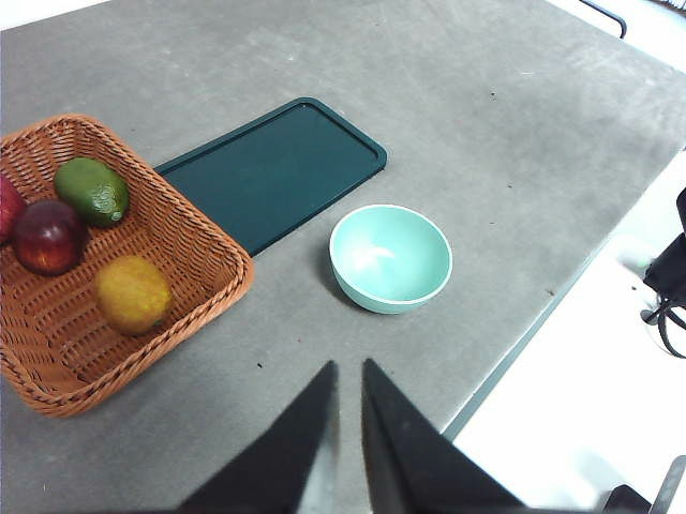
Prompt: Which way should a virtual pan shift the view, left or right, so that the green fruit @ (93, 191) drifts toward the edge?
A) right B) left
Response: A

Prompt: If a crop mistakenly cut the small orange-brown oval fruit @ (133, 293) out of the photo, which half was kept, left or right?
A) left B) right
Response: B

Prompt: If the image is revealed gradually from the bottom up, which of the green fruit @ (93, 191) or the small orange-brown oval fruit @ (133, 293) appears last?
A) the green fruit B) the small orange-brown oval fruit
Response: A

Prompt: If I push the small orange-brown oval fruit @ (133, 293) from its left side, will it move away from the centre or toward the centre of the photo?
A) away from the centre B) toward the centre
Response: B

